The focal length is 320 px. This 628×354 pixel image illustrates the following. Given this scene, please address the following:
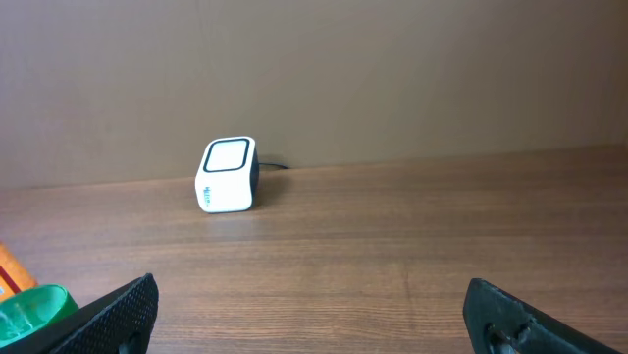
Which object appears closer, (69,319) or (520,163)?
(69,319)

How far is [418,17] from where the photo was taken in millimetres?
500

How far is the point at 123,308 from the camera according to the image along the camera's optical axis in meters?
0.08

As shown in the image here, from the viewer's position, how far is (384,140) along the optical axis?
59.7 cm

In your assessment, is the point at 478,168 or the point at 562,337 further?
the point at 478,168

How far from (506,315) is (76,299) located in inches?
17.93

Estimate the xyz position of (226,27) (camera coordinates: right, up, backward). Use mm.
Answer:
(-142, 248, -529)

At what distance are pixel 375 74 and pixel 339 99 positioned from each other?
0.248 feet

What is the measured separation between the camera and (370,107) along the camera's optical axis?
1.876 ft

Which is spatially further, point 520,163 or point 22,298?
point 520,163

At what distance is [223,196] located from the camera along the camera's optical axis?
500 mm

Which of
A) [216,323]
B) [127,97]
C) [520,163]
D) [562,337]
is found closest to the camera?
[562,337]

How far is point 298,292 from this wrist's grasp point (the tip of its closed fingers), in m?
0.26

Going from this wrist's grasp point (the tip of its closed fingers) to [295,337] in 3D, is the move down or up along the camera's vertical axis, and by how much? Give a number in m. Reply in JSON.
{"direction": "down", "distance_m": 0.115}

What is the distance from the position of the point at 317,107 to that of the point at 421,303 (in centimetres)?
37.9

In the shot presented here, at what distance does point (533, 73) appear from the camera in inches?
20.58

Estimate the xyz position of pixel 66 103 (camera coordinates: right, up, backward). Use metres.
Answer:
(-0.479, 0.141, -0.616)

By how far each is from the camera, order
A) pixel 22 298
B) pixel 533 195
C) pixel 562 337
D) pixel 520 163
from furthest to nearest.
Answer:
pixel 520 163 → pixel 533 195 → pixel 22 298 → pixel 562 337

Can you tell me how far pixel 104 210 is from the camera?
571mm

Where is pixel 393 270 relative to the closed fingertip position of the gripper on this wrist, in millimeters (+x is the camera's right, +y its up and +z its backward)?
(93, -71, -260)

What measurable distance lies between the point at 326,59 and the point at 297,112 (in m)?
0.11

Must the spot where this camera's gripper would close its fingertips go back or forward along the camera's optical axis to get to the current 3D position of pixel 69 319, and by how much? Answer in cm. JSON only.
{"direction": "back", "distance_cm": 2.8}

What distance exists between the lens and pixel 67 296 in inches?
9.99

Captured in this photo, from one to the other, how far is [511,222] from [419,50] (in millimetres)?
300

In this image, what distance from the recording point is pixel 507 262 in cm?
34.5

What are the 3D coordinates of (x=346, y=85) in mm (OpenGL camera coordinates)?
(63, 159, -557)

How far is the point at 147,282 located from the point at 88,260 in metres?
0.45
